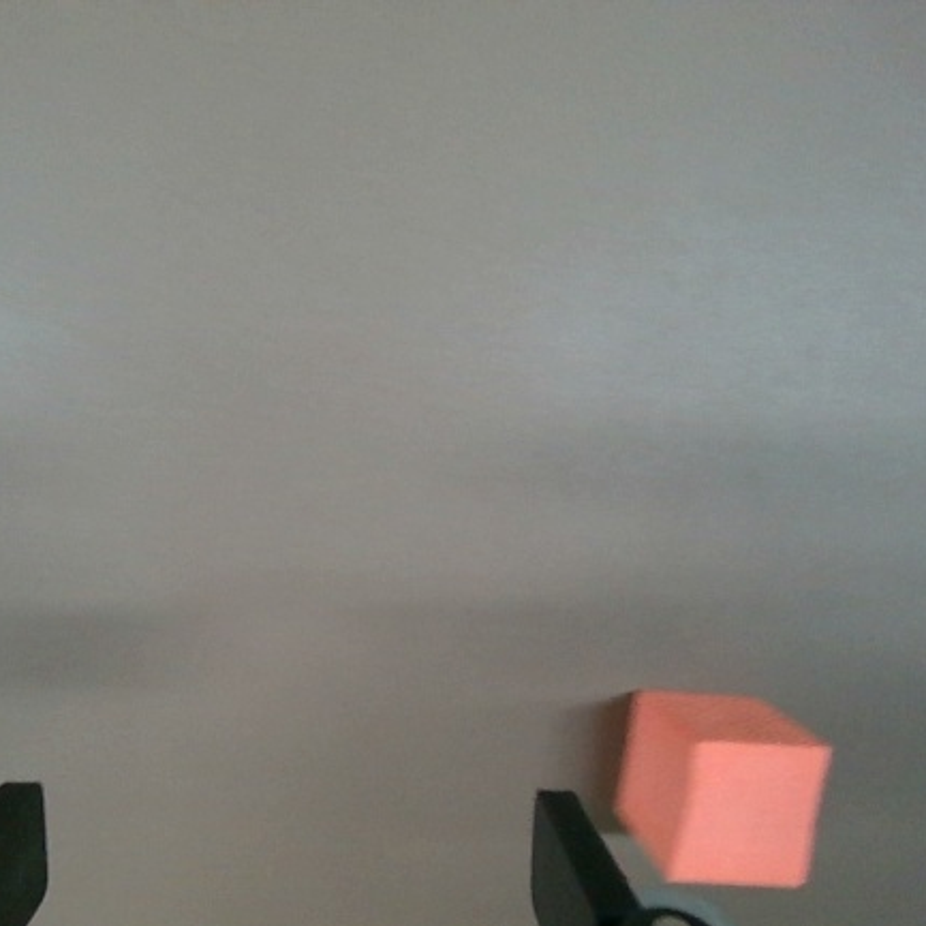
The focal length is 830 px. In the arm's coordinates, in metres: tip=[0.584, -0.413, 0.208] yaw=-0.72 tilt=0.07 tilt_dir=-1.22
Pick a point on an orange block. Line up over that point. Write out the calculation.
Orange block: pixel (723, 775)
Where the gripper would land: (291, 604)
Error right in the image ≈ 0.174 m
Error up in the image ≈ -0.064 m
Image right, in the arm's axes = (cos(yaw), sin(yaw)) = (cos(-0.72), sin(-0.72)) = (0.752, -0.659)
Image up, in the arm's axes = (-sin(yaw), cos(yaw)) = (0.659, 0.752)
Move = error right * image right + error up * image up = 0.174 * (0.752, -0.659) + (-0.064) * (0.659, 0.752) = (0.089, -0.163) m
Target = tip + move = (0.584, -0.413) + (0.089, -0.163) = (0.673, -0.576) m
Length of the move = sqrt(0.089^2 + (-0.163)^2) = 0.186 m
Lined up before moving (within 0.02 m)? 0.186 >= 0.02, so no
